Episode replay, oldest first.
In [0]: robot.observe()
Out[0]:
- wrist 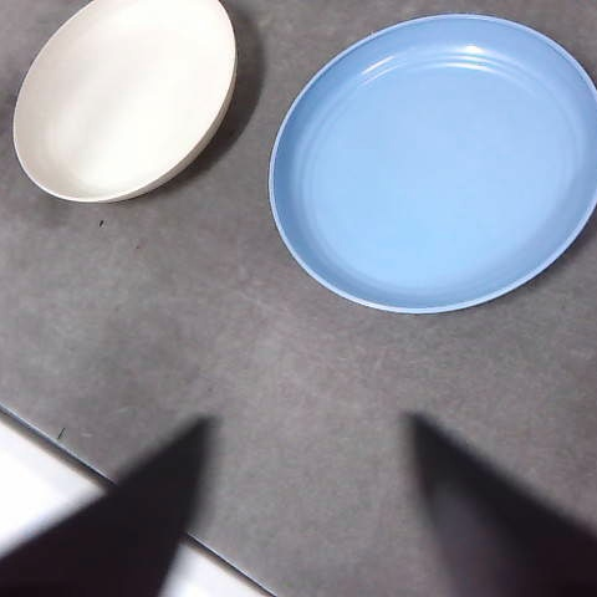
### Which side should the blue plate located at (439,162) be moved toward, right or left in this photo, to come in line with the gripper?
left

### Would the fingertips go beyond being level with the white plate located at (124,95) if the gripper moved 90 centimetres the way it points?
yes

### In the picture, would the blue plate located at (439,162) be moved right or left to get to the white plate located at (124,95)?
left

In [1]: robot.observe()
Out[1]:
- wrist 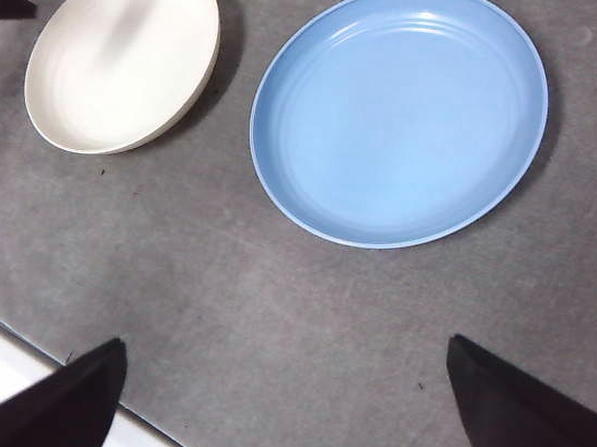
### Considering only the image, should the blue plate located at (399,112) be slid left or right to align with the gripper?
left

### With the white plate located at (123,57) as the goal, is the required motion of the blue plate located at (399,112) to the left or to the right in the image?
left

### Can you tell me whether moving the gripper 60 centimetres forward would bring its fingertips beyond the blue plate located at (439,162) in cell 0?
yes

